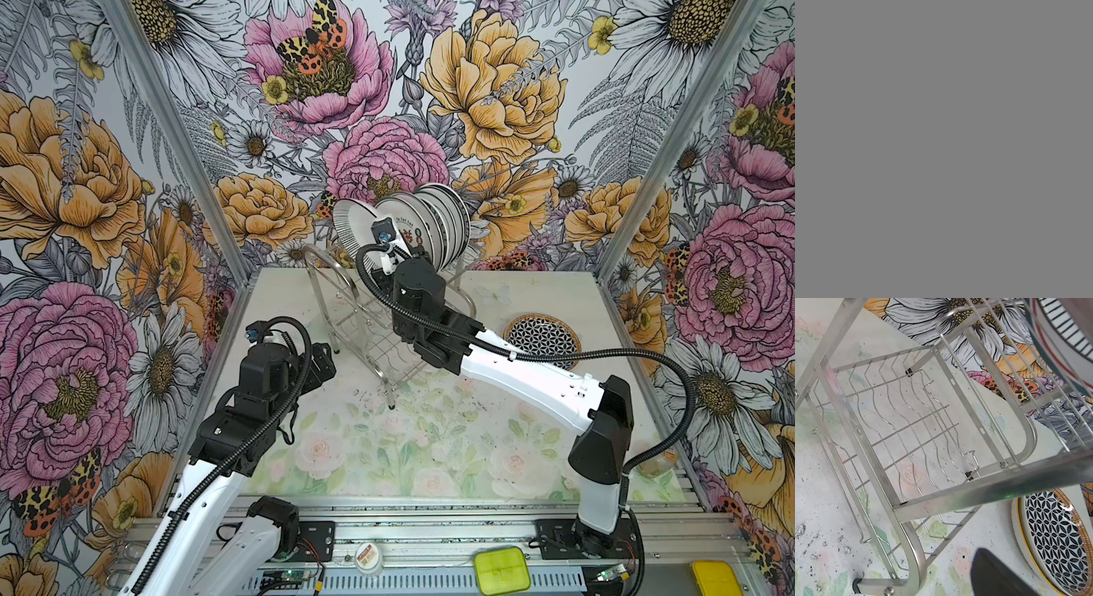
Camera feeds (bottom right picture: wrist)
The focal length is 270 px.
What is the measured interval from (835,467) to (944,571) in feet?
0.745

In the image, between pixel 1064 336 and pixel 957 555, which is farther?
pixel 957 555

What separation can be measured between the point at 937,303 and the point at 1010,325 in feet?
0.541

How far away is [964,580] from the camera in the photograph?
1.613 ft

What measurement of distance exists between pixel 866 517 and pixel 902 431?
0.588ft

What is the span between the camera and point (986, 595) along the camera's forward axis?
0.345 ft

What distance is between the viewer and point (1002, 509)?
0.639 meters

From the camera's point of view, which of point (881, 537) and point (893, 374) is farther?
point (893, 374)

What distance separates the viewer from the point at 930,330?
0.630m

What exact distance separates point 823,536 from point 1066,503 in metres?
0.562

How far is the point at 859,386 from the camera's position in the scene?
46.3 cm

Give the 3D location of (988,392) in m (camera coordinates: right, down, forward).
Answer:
(0.105, -0.135, 0.781)

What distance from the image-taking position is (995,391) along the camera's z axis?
0.819 metres

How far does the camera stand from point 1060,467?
0.161 m

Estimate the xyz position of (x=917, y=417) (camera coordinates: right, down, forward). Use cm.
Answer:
(-5.2, -5.5, 54.9)

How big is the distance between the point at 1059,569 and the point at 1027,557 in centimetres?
10.0

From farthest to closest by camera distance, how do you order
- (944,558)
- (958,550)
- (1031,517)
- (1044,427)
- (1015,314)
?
(1044,427)
(1031,517)
(1015,314)
(958,550)
(944,558)

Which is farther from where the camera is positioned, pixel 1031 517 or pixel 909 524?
pixel 1031 517

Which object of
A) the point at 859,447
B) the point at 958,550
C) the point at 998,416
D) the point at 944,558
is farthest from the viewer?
the point at 998,416

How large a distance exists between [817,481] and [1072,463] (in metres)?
0.297

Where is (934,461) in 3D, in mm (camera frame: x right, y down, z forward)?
(-21, 26, 538)

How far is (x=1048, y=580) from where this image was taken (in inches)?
23.10

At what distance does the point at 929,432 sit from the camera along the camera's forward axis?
557 mm
